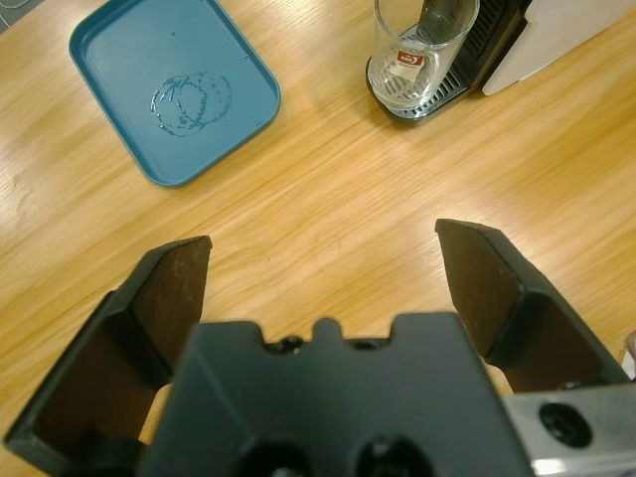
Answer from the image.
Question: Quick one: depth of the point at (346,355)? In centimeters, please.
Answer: About 5.1 cm

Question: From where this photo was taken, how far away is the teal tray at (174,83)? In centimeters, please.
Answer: About 32.3 cm

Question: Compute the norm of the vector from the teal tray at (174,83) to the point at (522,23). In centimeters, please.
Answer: About 32.9 cm

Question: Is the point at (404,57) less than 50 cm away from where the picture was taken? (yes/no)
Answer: Yes

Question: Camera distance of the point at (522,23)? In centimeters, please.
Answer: About 20.4 cm

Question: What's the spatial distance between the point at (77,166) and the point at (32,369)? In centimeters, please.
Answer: About 22.9 cm

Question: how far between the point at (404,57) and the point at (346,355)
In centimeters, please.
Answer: About 23.4 cm

